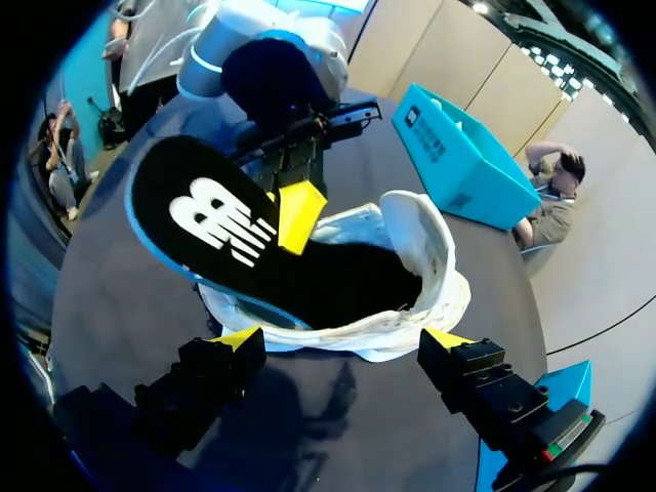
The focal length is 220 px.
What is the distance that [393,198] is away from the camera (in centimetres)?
12.8

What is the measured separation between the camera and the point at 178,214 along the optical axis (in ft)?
0.206

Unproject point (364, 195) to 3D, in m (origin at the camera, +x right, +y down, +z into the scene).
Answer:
(0.035, -0.090, 0.334)

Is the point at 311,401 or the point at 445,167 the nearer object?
the point at 311,401

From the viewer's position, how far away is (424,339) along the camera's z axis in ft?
0.348

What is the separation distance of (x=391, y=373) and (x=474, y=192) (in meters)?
0.335

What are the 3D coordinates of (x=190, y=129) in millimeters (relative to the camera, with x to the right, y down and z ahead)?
(-298, -239, 293)

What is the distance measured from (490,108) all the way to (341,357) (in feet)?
8.625

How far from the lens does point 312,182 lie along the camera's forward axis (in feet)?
0.389

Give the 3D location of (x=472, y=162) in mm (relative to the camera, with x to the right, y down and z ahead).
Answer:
(212, -147, 286)

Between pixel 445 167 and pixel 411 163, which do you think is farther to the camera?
pixel 411 163

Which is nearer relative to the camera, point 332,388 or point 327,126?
point 327,126

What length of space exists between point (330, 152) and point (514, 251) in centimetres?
51.9

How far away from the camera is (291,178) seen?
121 millimetres

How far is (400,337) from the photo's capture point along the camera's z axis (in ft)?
0.590

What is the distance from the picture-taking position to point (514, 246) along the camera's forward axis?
45.7cm

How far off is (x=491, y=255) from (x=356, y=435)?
1.379 feet

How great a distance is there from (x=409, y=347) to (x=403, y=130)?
51.5 centimetres

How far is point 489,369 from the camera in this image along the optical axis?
0.061m

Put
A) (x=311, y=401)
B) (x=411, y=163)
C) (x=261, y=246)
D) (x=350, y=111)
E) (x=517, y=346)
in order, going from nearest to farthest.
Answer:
(x=261, y=246) < (x=350, y=111) < (x=311, y=401) < (x=517, y=346) < (x=411, y=163)

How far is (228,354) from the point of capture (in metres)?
0.068

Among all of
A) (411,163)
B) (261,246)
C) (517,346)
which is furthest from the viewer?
(411,163)

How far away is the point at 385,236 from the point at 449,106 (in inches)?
24.32
